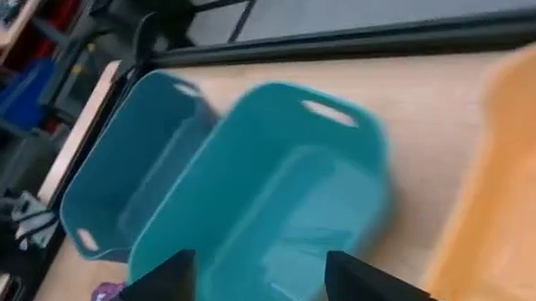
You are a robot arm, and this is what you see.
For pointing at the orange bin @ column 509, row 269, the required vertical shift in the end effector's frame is down.
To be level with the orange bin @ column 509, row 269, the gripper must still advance 8.7 centimeters.
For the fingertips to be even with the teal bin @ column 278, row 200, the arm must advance 21.6 centimeters.
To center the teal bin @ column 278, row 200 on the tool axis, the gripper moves 3.6 centimeters right and 6.2 centimeters down.
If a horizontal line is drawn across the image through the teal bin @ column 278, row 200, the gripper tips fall below it.
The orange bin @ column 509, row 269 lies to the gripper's right.
